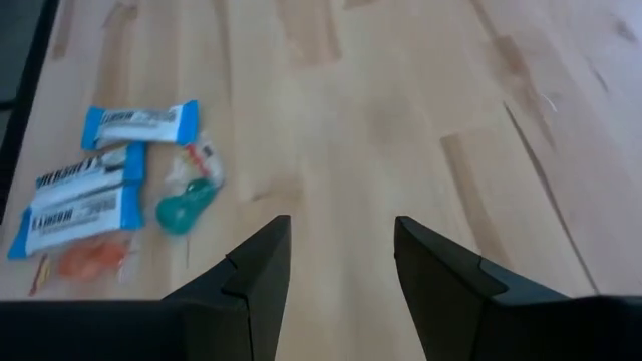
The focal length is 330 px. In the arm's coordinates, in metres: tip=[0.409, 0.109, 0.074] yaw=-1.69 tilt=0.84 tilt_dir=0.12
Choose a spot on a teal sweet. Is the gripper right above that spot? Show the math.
Teal sweet: at (179, 209)
Where the gripper would land: (375, 272)
Offset right in the picture ≈ -0.119 m
Offset up in the picture ≈ 0.041 m
Picture right, in the arm's axes = (cos(yaw), sin(yaw)) = (cos(-1.69), sin(-1.69)) = (-0.119, -0.993)
Picture up, in the arm's axes = (-sin(yaw), cos(yaw)) = (0.993, -0.119)
Move = offset right · picture right + offset up · picture up = -0.119 · (-0.119, -0.993) + 0.041 · (0.993, -0.119) = (0.055, 0.113) m
Goal = tip + move = (0.409, 0.109) + (0.055, 0.113) = (0.464, 0.222) m
Distance to move = √(0.055² + 0.113²) = 0.126 m
Lined up (within 0.02 m)? 0.126 ≥ 0.02, so no
